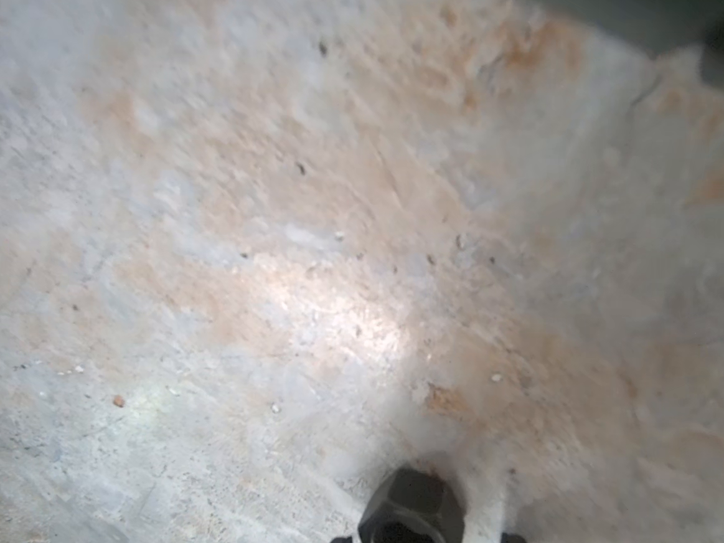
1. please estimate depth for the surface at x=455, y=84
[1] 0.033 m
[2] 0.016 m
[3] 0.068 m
[3] 0.068 m
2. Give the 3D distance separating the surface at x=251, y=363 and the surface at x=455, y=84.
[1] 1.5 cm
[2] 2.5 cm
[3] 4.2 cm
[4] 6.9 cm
[4] 6.9 cm
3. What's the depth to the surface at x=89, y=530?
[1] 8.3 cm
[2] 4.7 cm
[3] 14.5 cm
[3] 14.5 cm
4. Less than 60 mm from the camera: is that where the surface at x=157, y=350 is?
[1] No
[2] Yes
[1] No
